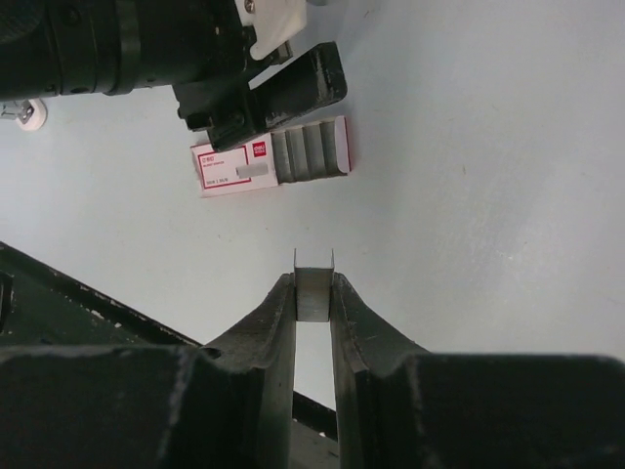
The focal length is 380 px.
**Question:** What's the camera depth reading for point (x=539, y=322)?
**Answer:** Approx. 24.9 centimeters.

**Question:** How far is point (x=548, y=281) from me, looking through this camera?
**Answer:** Approx. 24.2 centimeters.

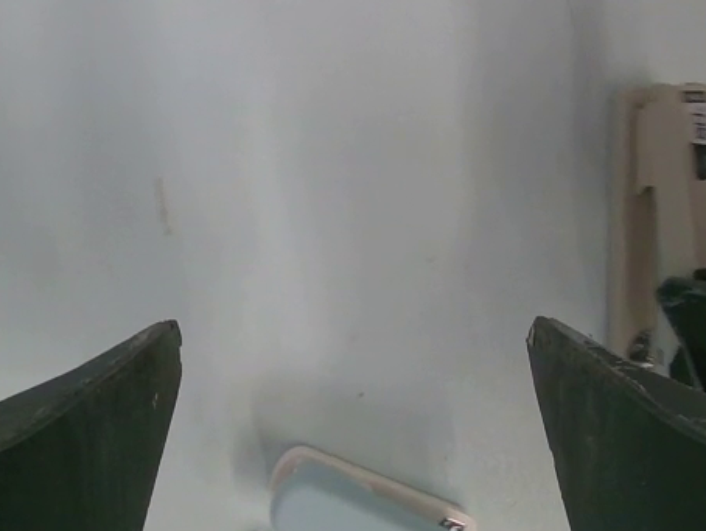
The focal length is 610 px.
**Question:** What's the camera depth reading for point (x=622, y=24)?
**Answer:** Approx. 28.5 centimeters.

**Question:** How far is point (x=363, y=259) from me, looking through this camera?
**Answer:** Approx. 27.9 centimeters.

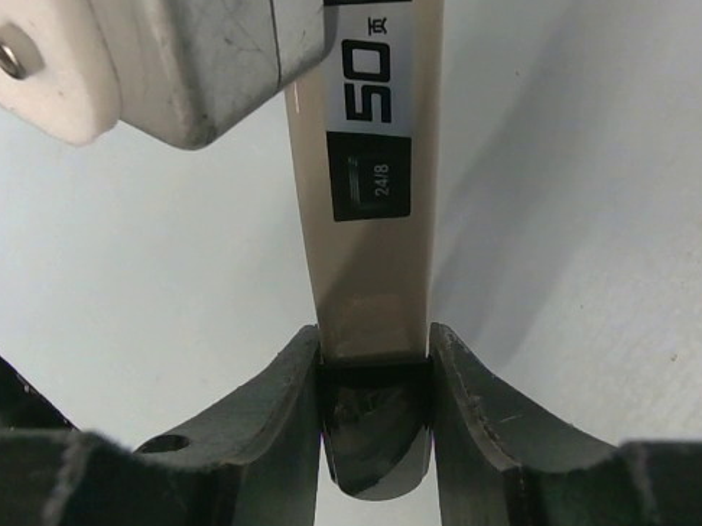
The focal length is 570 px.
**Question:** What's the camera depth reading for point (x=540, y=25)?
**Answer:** Approx. 17.4 centimeters.

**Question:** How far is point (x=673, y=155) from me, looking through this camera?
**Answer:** Approx. 16.1 centimeters.

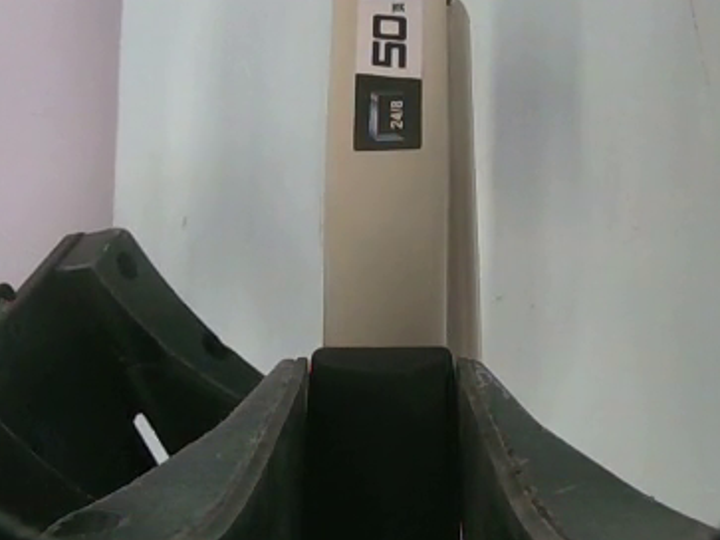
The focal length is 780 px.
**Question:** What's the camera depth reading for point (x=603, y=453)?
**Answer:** Approx. 27.9 centimeters.

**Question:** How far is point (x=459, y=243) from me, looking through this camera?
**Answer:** Approx. 15.3 centimeters.

